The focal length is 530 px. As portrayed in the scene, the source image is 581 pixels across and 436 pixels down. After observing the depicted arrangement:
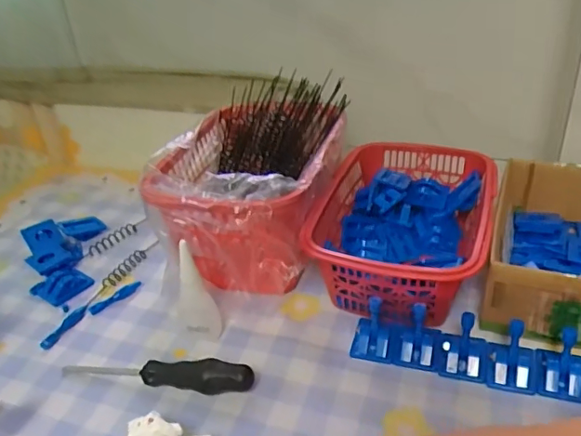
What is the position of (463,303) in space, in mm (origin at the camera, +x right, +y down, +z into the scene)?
(154, 76, 469)

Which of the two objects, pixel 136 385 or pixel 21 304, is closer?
pixel 136 385

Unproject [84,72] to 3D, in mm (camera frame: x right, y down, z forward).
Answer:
(-300, -211, 779)

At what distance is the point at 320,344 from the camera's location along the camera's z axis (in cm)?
43.7

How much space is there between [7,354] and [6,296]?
79mm

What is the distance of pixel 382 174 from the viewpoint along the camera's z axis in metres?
0.55

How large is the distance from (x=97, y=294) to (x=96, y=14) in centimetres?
45.0

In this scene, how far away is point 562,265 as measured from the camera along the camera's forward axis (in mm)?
475

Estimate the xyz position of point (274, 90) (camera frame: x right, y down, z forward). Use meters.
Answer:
(-0.018, -0.146, 0.612)

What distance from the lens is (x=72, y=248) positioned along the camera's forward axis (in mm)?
565

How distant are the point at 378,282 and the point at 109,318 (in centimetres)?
24.5

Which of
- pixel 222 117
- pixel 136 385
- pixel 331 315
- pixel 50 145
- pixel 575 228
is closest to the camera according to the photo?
pixel 136 385

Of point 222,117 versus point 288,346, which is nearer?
point 288,346

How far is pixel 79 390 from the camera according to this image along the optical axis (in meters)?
0.41

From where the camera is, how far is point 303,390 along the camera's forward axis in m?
0.40

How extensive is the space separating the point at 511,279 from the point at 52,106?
2.009 feet

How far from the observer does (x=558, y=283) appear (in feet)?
1.24

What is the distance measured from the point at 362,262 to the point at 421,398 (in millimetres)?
110

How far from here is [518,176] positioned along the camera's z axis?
0.53 metres

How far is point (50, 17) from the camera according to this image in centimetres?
75.9

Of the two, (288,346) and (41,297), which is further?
(41,297)

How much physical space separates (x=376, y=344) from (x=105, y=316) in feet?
0.80

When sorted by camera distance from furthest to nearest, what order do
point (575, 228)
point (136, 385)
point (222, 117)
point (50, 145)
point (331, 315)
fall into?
1. point (50, 145)
2. point (222, 117)
3. point (575, 228)
4. point (331, 315)
5. point (136, 385)
